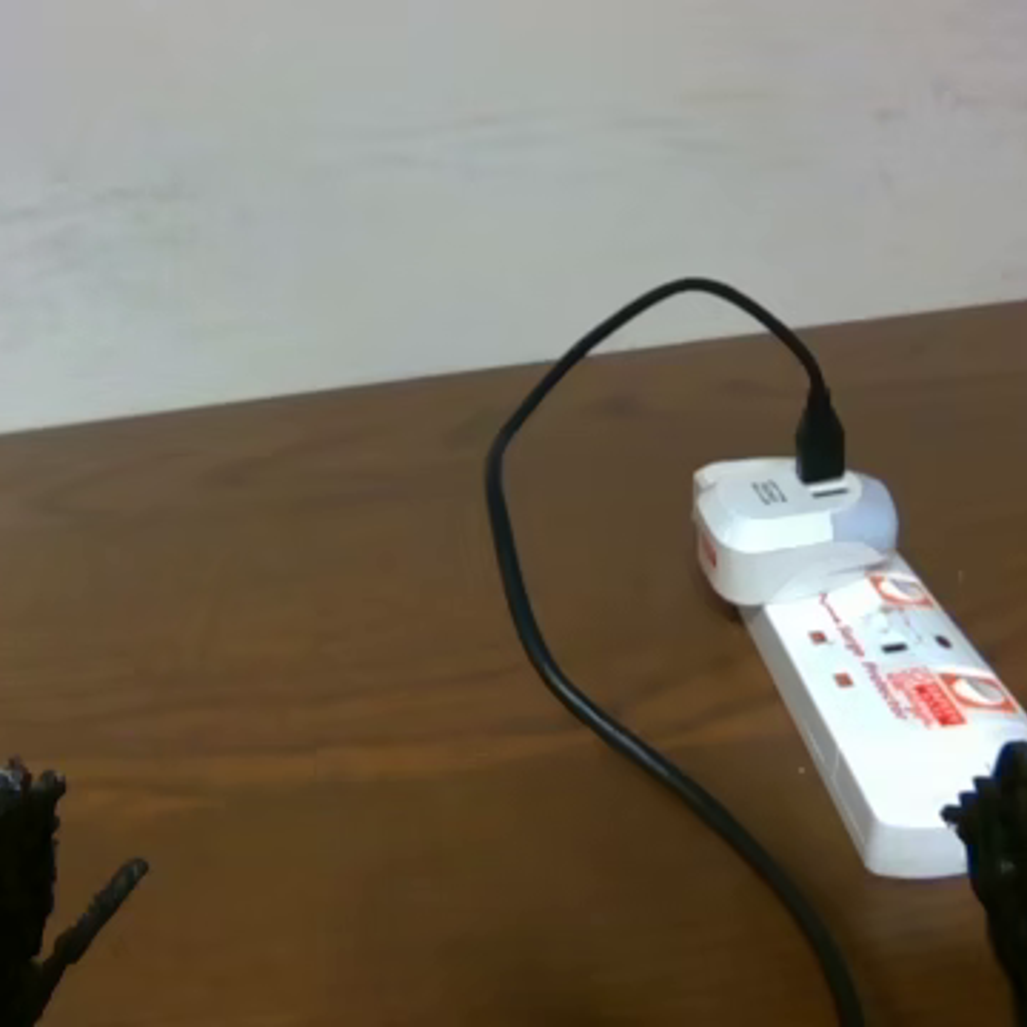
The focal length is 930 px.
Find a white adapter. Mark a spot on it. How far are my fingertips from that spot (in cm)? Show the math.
Where the fingertips would meet: at (488, 849), depth ≈ 9.5 cm
White adapter: at (908, 714), depth ≈ 28.9 cm
Ahead = object depth - fingertip depth = 28.9 - 9.5 = 19.4 cm
Right of the fingertips ≈ 13.1 cm
Down from the fingertips ≈ 3.0 cm
Total distance = √(ahead² + right² + down²) = √(19.4² + 13.1² + 3.0²) = 23.6 cm
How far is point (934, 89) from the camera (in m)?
0.554
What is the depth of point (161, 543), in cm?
48.1
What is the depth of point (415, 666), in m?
0.374
